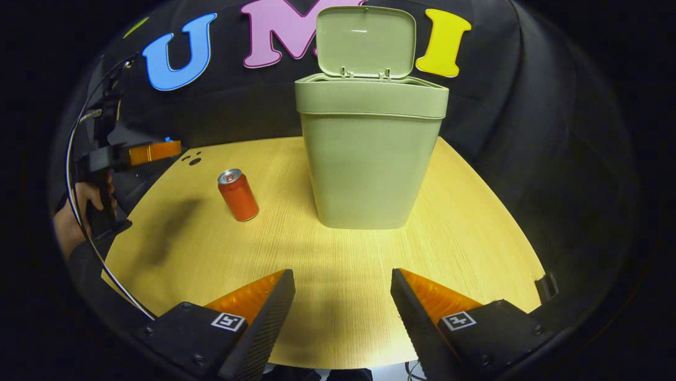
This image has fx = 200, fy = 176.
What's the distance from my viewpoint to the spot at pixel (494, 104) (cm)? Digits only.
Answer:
51.4
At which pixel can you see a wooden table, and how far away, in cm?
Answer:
(471, 234), 33.9 cm
